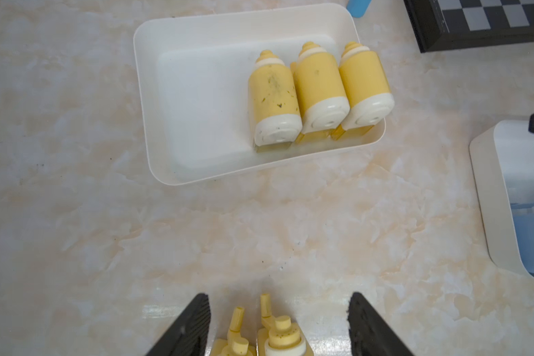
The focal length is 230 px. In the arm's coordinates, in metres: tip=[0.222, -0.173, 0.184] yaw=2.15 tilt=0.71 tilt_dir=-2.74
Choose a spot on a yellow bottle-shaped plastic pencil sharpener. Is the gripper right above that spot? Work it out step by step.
Yellow bottle-shaped plastic pencil sharpener: pixel (361, 67)
Spot straight below the gripper: (258, 261)
Error right in the image ≈ 0.096 m
Error up in the image ≈ 0.181 m
Image right, in the arm's axes = (cos(yaw), sin(yaw)) = (cos(2.15), sin(2.15)) = (-0.547, 0.837)
Image up, in the arm's axes = (-sin(yaw), cos(yaw)) = (-0.837, -0.547)
Move = error right · image right + error up · image up = 0.096 · (-0.547, 0.837) + 0.181 · (-0.837, -0.547) = (-0.204, -0.019) m
Goal = tip + move = (0.222, -0.173) + (-0.204, -0.019) = (0.018, -0.192) m
Length of the move = √((-0.204)² + (-0.019)²) = 0.205 m
Lined up (within 0.02 m)? 0.205 ≥ 0.02, so no
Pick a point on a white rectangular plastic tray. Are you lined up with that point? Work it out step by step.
White rectangular plastic tray: pixel (196, 54)
Spot straight below the gripper: (258, 261)
Error right in the image ≈ -0.086 m
Error up in the image ≈ 0.248 m
Image right, in the arm's axes = (cos(yaw), sin(yaw)) = (cos(2.15), sin(2.15)) = (-0.547, 0.837)
Image up, in the arm's axes = (-sin(yaw), cos(yaw)) = (-0.837, -0.547)
Move = error right · image right + error up · image up = -0.086 · (-0.547, 0.837) + 0.248 · (-0.837, -0.547) = (-0.161, -0.208) m
Goal = tip + move = (0.222, -0.173) + (-0.161, -0.208) = (0.061, -0.381) m
Length of the move = √((-0.161)² + (-0.208)²) = 0.263 m
Lined up (within 0.02 m)? 0.263 ≥ 0.02, so no
